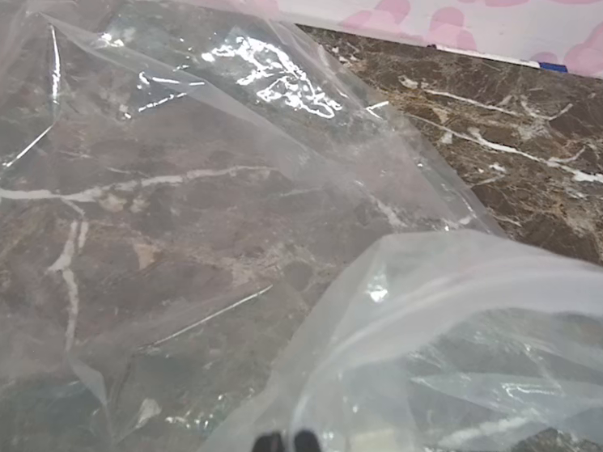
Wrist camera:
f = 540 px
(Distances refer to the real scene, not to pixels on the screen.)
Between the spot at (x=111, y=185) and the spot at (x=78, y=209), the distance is 0.022 m.
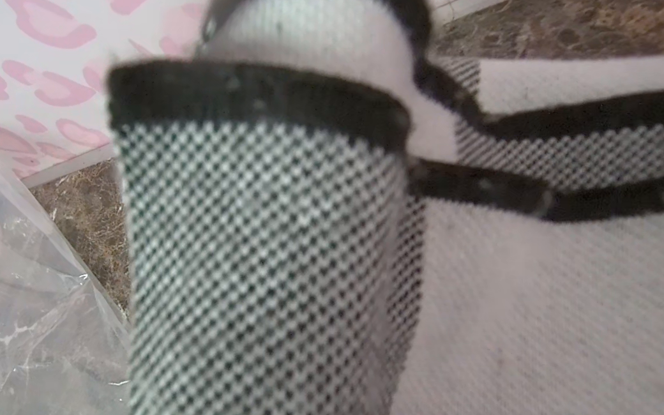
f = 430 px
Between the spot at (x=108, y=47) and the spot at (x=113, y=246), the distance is 0.178 m.
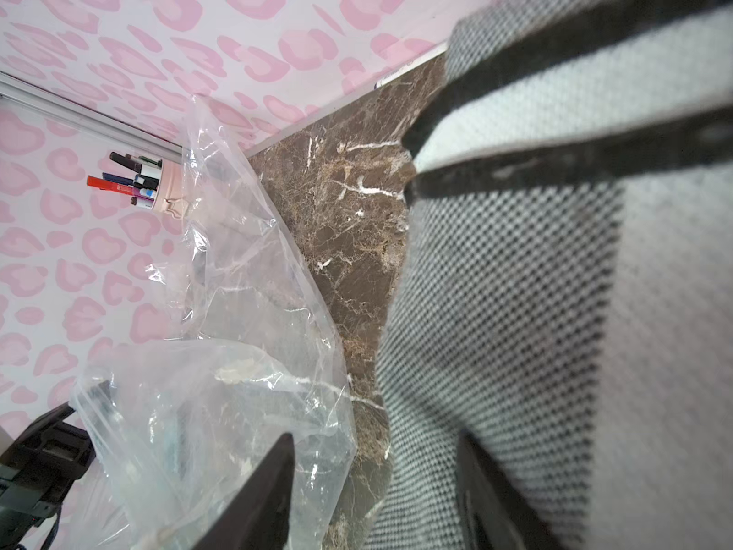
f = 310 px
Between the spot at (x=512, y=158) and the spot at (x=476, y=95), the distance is 0.018 m.
